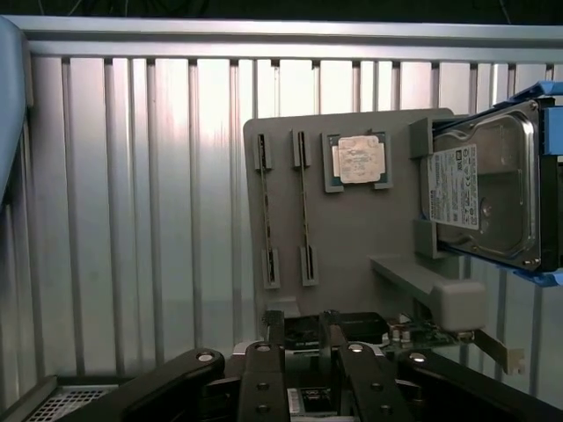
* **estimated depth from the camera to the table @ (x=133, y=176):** 336 millimetres
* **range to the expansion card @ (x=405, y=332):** 282 millimetres
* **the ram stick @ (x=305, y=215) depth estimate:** 330 millimetres
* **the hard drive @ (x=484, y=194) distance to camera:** 238 millimetres
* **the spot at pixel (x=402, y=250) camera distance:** 344 millimetres
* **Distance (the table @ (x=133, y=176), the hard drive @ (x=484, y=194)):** 302 millimetres
